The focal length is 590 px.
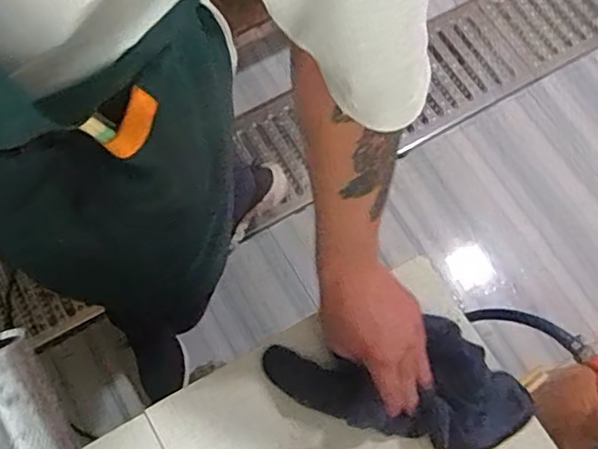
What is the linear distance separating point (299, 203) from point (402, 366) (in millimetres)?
959

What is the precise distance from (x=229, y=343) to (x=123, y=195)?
2.986 feet

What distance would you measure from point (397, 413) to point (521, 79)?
4.299ft

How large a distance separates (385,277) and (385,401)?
12.3 cm

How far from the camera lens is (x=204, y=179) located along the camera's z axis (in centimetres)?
56.1

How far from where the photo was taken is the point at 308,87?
0.437 metres

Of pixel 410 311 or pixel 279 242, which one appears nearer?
pixel 410 311

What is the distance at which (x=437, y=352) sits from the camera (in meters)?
0.605

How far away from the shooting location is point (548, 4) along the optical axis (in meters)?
1.756

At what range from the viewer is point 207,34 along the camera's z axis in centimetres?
50.3

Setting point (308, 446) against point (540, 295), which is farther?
point (540, 295)

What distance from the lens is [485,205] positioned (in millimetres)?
1514

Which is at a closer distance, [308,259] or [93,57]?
[93,57]

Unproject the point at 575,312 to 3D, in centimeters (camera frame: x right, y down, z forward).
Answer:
(65.1, 20.8, 141.3)

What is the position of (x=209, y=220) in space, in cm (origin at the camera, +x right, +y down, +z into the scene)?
(-9.4, -0.4, 61.7)

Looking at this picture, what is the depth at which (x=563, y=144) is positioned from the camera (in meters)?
1.583

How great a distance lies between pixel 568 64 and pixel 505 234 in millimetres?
547

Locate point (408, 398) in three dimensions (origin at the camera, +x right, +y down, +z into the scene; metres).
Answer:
(0.109, 0.174, 0.587)

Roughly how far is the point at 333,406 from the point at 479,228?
101.9 centimetres

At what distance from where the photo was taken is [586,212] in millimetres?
1513

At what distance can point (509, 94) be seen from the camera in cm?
162.7

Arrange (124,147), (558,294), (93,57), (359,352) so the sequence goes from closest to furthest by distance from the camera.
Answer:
(93,57), (124,147), (359,352), (558,294)

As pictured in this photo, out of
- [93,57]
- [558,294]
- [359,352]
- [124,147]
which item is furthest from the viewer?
[558,294]
